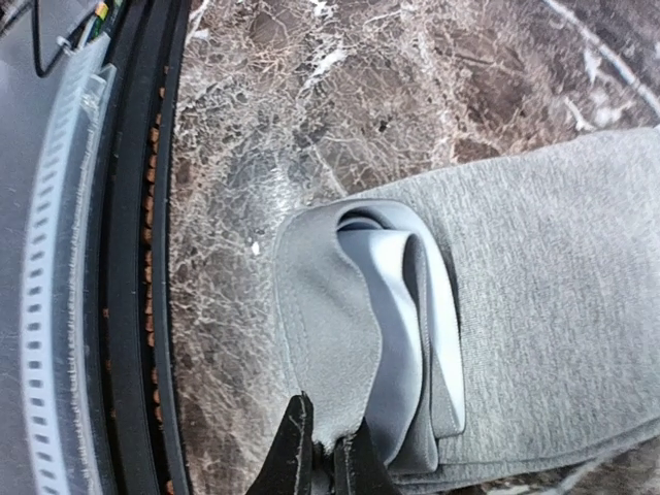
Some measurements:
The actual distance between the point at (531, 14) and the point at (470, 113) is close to 0.08 m.
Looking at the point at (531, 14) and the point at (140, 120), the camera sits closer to the point at (531, 14).
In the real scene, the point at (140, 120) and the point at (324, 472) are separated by 0.19 m, point to point.
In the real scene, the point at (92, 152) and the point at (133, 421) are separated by 0.15 m, point to point.
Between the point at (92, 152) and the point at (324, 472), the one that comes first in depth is the point at (324, 472).
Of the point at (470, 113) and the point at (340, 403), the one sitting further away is the point at (470, 113).
